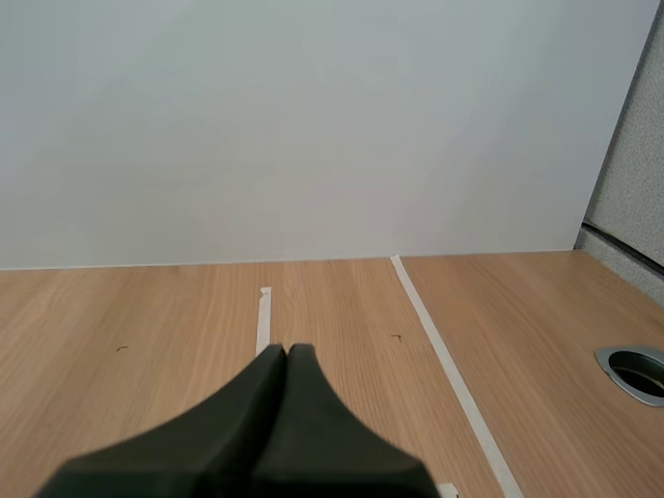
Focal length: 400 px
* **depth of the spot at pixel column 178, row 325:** 39.3 cm
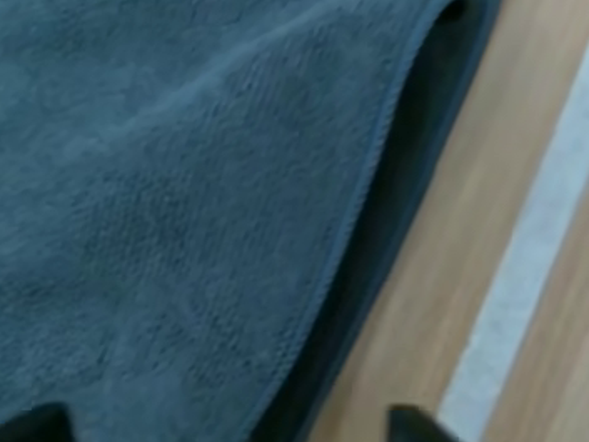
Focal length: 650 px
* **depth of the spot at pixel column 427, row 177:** 17.0 cm
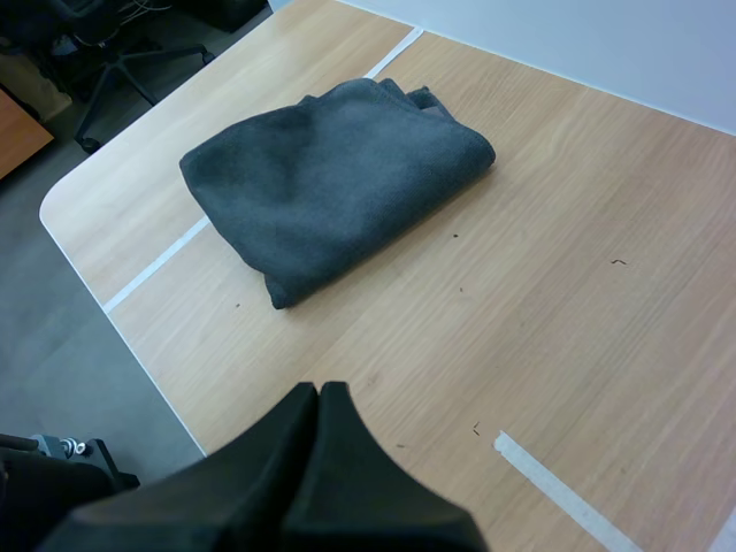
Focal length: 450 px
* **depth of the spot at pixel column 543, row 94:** 40.9 cm
